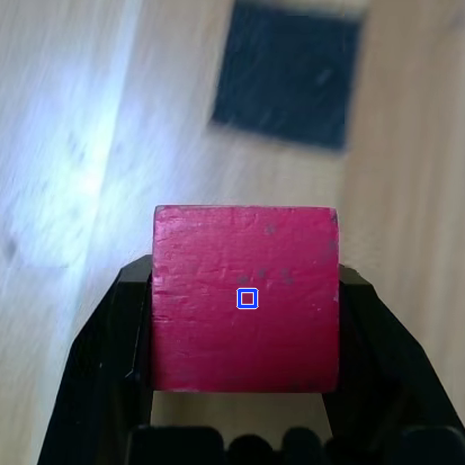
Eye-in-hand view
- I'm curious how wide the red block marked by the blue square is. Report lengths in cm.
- ~4.2 cm
